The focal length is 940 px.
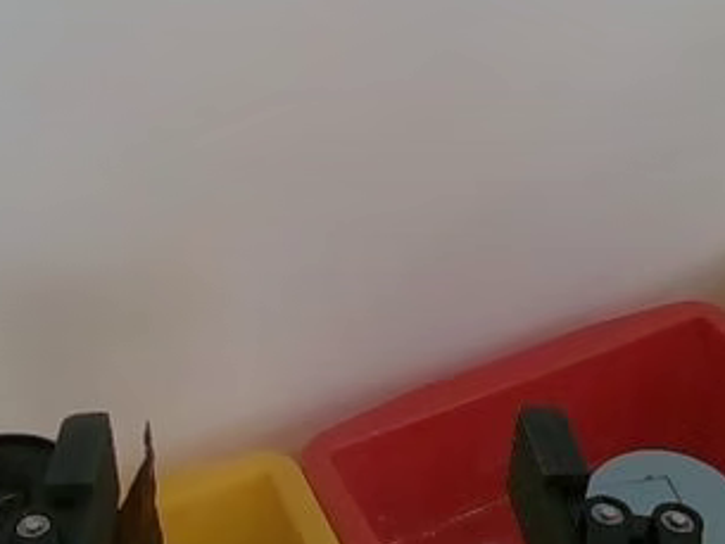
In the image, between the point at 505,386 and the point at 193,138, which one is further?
the point at 505,386

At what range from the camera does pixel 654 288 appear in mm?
427

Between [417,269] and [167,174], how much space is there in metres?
0.110

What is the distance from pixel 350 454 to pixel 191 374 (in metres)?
0.070

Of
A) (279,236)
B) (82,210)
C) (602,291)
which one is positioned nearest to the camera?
(82,210)

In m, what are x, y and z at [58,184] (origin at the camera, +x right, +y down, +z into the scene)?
(-0.089, -0.026, 0.270)

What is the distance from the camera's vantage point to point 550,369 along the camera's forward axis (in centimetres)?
38.1

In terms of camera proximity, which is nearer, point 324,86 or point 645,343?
point 324,86

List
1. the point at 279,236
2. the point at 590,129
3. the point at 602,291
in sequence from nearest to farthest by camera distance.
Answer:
the point at 279,236 < the point at 590,129 < the point at 602,291

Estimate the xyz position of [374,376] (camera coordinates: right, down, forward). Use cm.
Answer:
(0.4, 4.2, 37.4)

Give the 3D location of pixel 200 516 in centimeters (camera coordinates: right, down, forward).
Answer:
(-5.9, 8.9, 33.2)

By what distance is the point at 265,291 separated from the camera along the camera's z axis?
1.073 feet

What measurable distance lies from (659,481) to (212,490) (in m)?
0.154

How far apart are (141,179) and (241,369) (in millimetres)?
89

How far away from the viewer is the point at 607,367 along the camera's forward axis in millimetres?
393

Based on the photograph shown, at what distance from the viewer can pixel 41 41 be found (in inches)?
9.76

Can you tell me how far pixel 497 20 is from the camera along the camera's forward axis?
1.035 ft

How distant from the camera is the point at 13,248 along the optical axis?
0.896ft

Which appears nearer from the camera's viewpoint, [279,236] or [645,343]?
[279,236]

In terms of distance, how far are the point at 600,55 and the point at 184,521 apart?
22.3 centimetres

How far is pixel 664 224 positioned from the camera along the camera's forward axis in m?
0.408

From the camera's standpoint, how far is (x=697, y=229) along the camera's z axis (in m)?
0.421

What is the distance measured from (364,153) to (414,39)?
0.040 metres
